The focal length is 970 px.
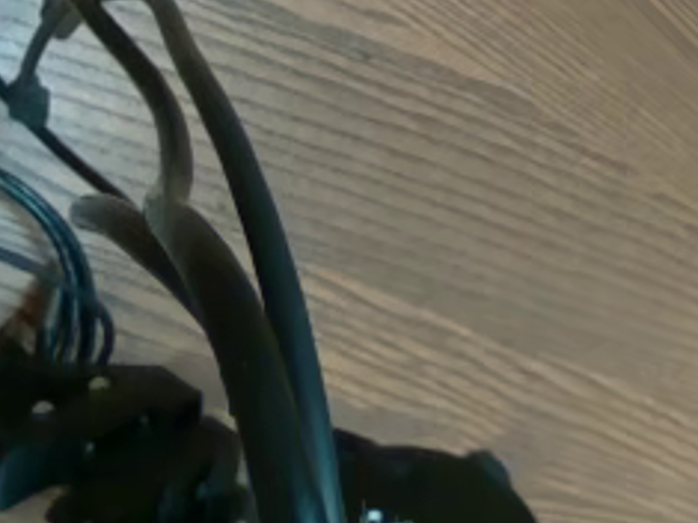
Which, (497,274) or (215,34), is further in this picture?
(497,274)

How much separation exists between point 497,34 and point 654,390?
263mm

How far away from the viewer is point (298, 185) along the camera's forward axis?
1.384 ft

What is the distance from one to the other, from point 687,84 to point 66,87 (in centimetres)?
39.0

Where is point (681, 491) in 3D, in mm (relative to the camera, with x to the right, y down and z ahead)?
(222, 153, 649)

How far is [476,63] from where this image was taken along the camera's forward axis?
1.564ft

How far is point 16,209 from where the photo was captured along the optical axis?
13.70 inches

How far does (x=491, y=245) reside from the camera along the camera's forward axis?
50.2 cm

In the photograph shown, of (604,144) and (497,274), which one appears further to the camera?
(604,144)

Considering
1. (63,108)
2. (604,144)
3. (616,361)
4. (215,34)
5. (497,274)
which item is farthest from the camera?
(616,361)

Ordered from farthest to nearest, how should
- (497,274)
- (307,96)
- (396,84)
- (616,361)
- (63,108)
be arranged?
(616,361)
(497,274)
(396,84)
(307,96)
(63,108)

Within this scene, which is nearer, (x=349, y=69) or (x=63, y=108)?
(x=63, y=108)

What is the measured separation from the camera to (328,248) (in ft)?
1.435

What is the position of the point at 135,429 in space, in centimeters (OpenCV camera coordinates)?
(-6.0, 4.7, 27.1)

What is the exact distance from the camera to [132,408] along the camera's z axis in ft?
0.900

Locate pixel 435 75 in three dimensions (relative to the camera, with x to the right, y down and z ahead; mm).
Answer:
(41, -89, 461)

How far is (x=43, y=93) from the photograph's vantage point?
13.63 inches

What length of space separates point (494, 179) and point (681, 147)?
0.162 meters

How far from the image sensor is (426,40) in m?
0.454

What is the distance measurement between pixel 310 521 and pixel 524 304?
45.2 centimetres

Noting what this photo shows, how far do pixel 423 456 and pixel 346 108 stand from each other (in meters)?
0.250

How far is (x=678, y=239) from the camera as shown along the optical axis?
0.604 m

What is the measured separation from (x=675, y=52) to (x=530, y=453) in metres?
0.253
